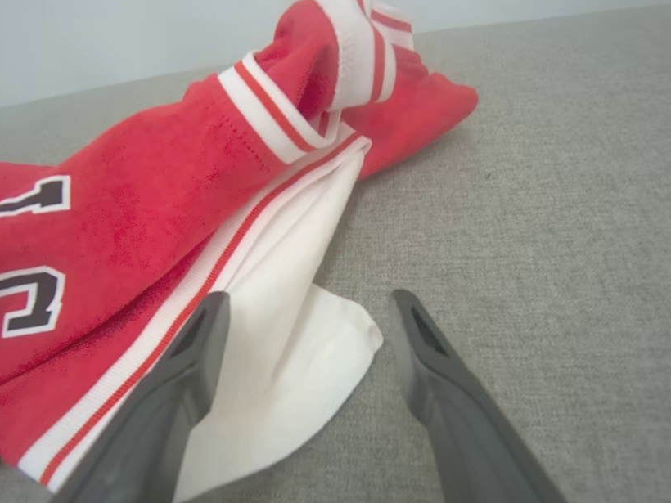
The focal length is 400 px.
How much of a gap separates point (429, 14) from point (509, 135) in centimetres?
32.3

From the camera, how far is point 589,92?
0.20 meters

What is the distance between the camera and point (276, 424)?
110 mm

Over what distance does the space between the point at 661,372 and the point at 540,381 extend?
0.03 meters

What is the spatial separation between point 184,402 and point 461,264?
0.318ft

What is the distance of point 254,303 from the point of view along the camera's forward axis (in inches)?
4.74

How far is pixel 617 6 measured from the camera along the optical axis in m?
0.41

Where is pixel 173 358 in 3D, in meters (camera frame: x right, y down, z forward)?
(-0.034, 0.022, 0.081)

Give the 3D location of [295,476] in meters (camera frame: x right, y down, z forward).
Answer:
(-0.010, 0.059, 0.103)

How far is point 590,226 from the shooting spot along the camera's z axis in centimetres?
14.0

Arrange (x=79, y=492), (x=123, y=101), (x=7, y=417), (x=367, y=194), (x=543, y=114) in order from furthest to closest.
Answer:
1. (x=123, y=101)
2. (x=543, y=114)
3. (x=367, y=194)
4. (x=7, y=417)
5. (x=79, y=492)

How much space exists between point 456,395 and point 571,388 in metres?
0.05

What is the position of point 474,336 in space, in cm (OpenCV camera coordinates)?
(4.1, 2.5, 12.0)

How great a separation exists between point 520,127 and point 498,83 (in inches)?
1.86

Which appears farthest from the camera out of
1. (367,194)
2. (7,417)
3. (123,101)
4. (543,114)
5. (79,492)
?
(123,101)

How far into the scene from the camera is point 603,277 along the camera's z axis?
0.415ft

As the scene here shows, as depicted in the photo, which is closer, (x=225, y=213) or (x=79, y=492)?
(x=79, y=492)

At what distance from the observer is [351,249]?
0.483 feet

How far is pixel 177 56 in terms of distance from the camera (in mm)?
487

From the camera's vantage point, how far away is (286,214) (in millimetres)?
142

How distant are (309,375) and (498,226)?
8.5 centimetres

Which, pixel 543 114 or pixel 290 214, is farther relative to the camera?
pixel 543 114

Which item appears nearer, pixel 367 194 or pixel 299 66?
pixel 299 66
